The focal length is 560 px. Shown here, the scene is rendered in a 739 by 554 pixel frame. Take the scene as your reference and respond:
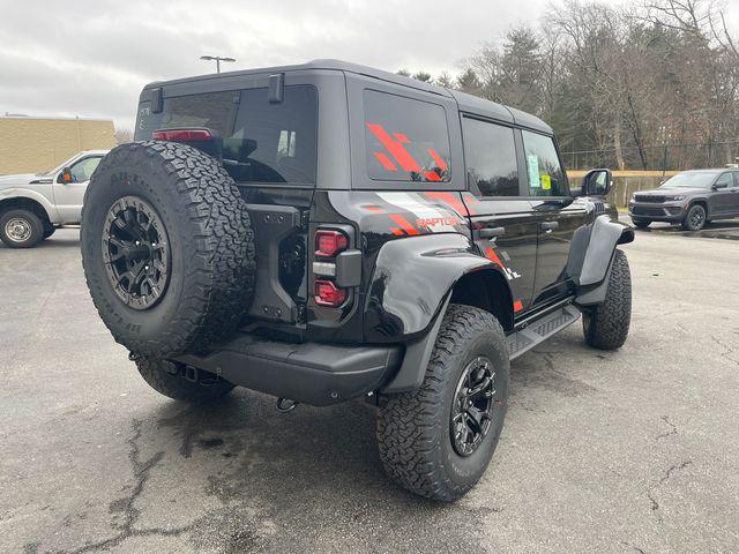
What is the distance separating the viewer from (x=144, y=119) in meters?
3.12

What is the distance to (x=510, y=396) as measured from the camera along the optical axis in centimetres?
378

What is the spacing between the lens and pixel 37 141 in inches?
1141

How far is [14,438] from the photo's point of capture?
313 cm

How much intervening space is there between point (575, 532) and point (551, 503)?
211 mm

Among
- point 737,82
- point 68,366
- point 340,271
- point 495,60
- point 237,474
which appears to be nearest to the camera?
point 340,271

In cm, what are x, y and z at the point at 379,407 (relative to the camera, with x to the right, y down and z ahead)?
(4, 58, 246)

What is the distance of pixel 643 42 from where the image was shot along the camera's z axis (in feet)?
102

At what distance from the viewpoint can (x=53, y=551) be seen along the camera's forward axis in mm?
2178

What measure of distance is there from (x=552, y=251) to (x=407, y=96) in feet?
5.85

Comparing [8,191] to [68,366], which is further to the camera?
[8,191]

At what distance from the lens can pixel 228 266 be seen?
219cm

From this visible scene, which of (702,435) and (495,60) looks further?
(495,60)

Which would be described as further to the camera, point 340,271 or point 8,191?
point 8,191

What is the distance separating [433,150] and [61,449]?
8.37 ft

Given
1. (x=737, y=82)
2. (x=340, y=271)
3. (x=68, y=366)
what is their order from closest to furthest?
(x=340, y=271) < (x=68, y=366) < (x=737, y=82)

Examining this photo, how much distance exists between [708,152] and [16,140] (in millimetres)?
33494

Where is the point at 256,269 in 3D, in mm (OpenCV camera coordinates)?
(-479, -32, 2359)

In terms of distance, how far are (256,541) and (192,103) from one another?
210cm

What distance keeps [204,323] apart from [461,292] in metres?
1.32

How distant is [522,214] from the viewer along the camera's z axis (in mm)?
3459

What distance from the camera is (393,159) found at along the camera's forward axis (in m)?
2.55

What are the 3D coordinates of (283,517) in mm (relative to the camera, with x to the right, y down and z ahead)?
(-374, 1046, 2412)
